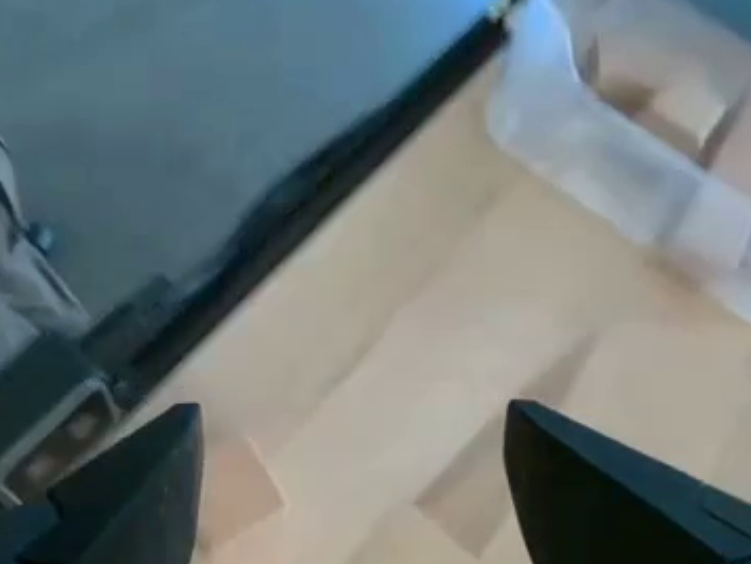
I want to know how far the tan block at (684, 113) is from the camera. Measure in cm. around 31.9 centimeters
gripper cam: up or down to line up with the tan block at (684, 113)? up
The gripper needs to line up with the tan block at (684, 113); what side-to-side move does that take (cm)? 17.1 centimeters right
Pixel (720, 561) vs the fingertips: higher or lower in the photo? lower
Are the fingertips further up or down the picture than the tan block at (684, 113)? down
